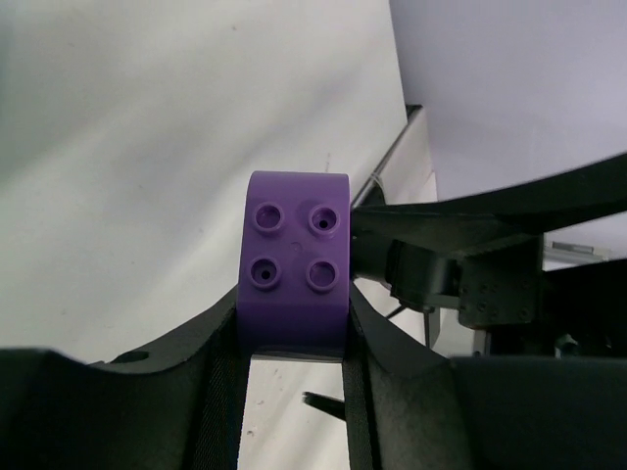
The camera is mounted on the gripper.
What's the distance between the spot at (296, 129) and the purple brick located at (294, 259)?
Around 296 mm.
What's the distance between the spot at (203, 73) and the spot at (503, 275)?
Around 243 mm.
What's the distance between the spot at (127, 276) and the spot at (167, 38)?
Around 163 mm.
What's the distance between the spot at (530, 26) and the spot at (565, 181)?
Around 433 mm.
